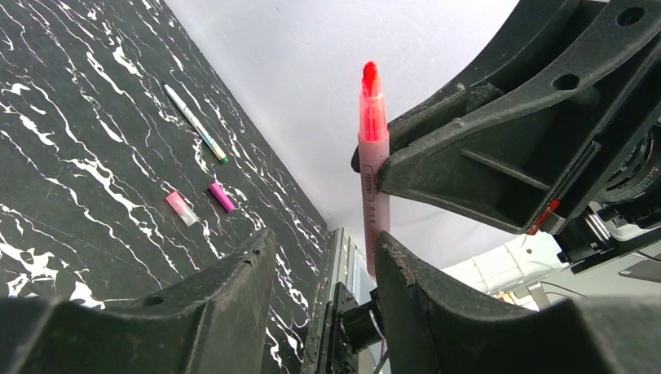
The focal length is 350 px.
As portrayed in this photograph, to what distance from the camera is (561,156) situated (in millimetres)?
146

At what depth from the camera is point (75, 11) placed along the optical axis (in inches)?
15.50

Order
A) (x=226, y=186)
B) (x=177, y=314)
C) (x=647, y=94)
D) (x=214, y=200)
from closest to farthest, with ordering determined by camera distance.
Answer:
(x=177, y=314) < (x=647, y=94) < (x=214, y=200) < (x=226, y=186)

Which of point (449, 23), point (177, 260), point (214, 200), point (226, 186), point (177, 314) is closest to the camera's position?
point (177, 314)

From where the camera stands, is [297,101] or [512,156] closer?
[512,156]

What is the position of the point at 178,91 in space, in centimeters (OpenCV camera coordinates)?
(-21.7, -13.7, 50.5)

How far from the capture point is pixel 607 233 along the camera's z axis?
1.440 feet

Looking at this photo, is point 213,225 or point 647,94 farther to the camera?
point 213,225

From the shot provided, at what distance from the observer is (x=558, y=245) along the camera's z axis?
465 millimetres

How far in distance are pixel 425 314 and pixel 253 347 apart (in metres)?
0.06

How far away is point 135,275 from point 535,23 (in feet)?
1.05

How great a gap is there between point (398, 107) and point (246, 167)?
32.9 cm

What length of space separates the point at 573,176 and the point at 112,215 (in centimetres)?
33.0

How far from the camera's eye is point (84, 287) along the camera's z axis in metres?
0.25

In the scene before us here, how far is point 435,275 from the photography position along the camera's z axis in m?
0.09

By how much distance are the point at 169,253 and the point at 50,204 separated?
10.7 centimetres

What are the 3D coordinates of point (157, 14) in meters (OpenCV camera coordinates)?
(-0.279, -0.279, 0.568)

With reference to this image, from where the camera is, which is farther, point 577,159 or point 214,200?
point 214,200

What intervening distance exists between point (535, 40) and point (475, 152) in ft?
0.20

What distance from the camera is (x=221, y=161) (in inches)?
19.88

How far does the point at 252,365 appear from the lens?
4.04 inches

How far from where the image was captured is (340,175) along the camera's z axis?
76.8 centimetres

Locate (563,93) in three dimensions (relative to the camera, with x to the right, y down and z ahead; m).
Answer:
(0.086, -0.034, 0.129)
